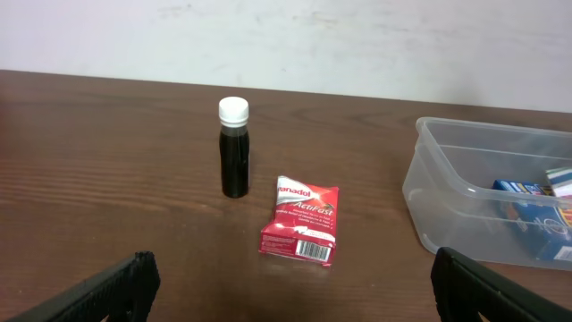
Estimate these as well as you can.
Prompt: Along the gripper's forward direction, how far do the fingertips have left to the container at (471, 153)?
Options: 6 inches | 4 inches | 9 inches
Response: 9 inches

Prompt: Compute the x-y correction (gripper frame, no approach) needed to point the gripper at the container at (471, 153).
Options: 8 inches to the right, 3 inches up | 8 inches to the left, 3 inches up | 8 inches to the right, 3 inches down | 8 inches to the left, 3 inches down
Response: 8 inches to the right, 3 inches down

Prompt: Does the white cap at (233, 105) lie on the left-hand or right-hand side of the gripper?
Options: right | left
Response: left

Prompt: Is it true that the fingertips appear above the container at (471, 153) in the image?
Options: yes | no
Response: no

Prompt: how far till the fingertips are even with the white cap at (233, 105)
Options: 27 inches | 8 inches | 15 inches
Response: 8 inches

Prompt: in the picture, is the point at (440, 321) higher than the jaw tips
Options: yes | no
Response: no

